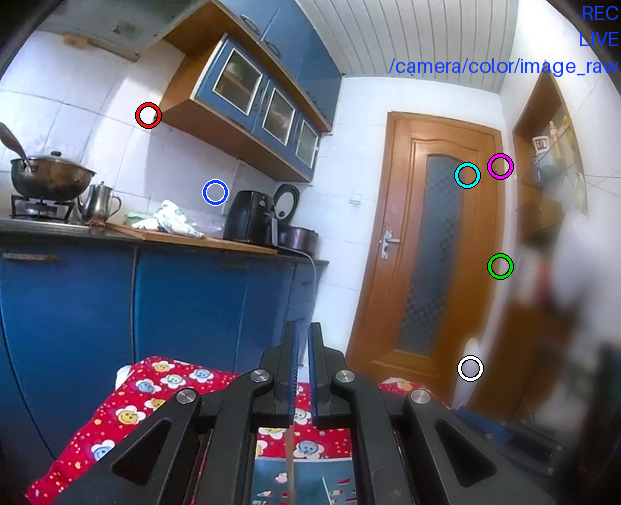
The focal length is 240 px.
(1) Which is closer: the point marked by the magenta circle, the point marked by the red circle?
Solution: The point marked by the red circle.
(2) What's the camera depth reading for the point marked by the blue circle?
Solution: 1268 mm.
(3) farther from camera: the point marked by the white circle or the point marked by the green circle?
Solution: The point marked by the green circle.
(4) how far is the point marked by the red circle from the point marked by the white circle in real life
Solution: 1292 mm.
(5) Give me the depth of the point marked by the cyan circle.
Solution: 1212 mm.
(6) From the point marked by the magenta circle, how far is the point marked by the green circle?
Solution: 671 mm.
